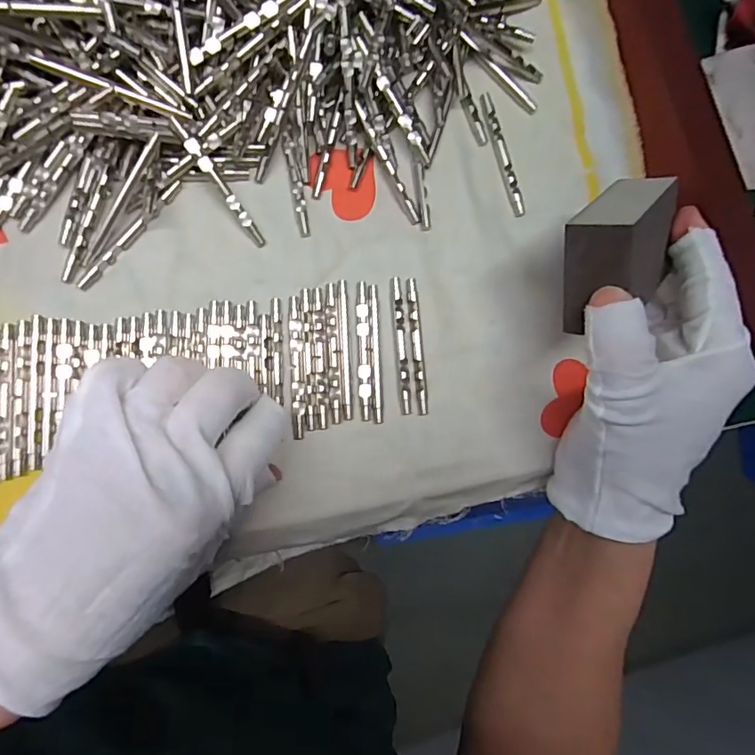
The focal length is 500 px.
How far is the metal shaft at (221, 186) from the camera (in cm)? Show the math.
Edge pixels: (173, 118), (261, 247)
Actual size ≈ 7.4 cm
Apparent size = sqrt((261 - 173)^2 + (247 - 118)^2) = 156 px
Distance = focal length * actual size / apparent size = 500 * 7.4 / 156 = 23.7 cm
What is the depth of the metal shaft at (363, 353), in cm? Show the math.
Edge pixels: (361, 283), (365, 421)
Actual size ≈ 6.8 cm
Apparent size = sqrt((365 - 361)^2 + (421 - 283)^2) = 138 px
Distance = focal length * actual size / apparent size = 500 * 6.8 / 138 = 24.6 cm
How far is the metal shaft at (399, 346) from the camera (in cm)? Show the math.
Edge pixels: (397, 277), (407, 414)
Actual size ≈ 6.9 cm
Apparent size = sqrt((407 - 397)^2 + (414 - 277)^2) = 137 px
Distance = focal length * actual size / apparent size = 500 * 6.9 / 137 = 25.2 cm
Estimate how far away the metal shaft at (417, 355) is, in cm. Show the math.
Edge pixels: (411, 278), (422, 415)
Actual size ≈ 6.9 cm
Apparent size = sqrt((422 - 411)^2 + (415 - 278)^2) = 137 px
Distance = focal length * actual size / apparent size = 500 * 6.9 / 137 = 25.2 cm
